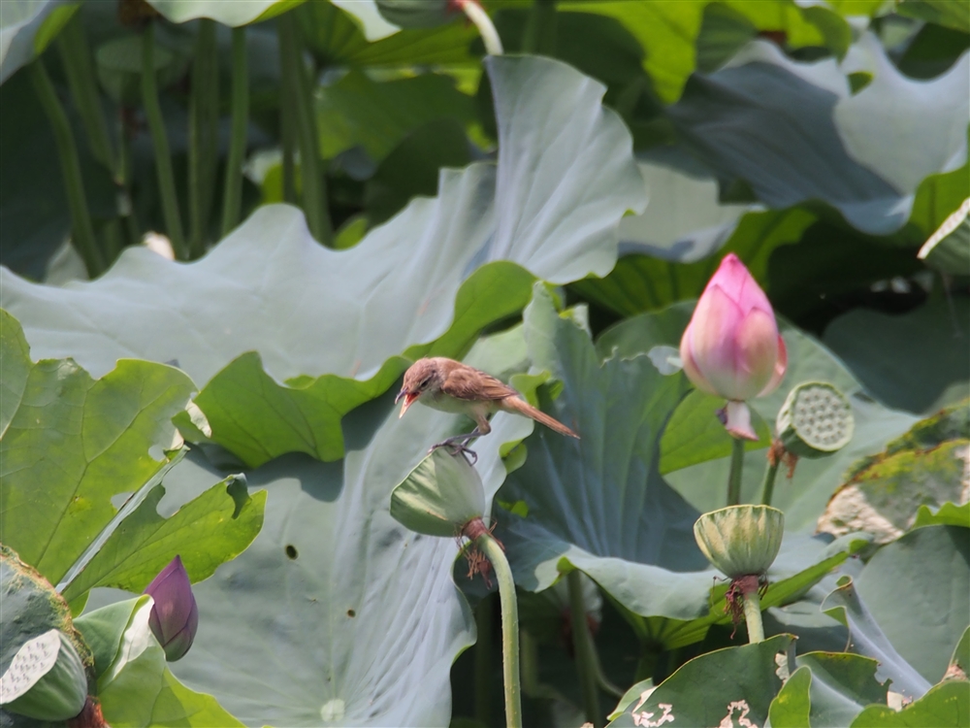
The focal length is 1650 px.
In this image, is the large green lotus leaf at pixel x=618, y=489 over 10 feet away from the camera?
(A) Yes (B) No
B
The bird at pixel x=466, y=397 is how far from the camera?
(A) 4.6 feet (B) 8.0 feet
A
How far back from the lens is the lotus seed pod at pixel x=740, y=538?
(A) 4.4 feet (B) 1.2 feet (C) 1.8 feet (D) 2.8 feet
A
